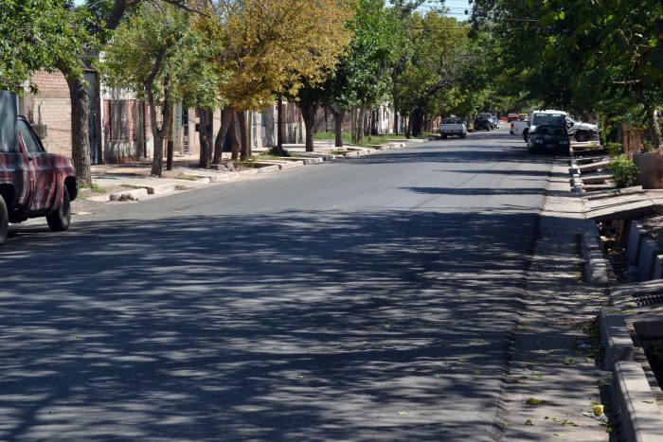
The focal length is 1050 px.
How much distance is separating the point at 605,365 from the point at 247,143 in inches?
1392

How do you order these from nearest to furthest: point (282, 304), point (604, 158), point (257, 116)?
1. point (282, 304)
2. point (604, 158)
3. point (257, 116)

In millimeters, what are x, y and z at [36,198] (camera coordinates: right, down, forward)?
(-4553, -351, 16188)

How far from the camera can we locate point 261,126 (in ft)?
197

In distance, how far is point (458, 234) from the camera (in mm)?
17266

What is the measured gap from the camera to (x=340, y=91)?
50.4 metres

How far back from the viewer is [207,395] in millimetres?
6906

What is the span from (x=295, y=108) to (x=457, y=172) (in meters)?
36.8

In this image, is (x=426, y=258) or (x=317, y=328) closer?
(x=317, y=328)

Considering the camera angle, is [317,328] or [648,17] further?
[648,17]

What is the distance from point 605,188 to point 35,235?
53.7ft

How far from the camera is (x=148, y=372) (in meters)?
7.51

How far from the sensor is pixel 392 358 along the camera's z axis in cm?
826

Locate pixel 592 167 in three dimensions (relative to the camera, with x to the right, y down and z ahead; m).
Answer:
(9.14, -1.89, 36.75)

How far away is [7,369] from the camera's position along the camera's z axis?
7.48 meters

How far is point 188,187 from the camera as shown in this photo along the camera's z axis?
95.9 feet

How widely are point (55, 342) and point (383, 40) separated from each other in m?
50.2

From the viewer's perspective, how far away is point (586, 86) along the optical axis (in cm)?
910

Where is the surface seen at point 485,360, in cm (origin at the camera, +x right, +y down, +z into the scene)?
(122, 110, 830)

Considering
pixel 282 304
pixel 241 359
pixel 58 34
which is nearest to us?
pixel 241 359

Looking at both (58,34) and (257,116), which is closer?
(58,34)

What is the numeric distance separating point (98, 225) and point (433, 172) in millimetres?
17922

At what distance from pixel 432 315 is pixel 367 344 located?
1.59 metres
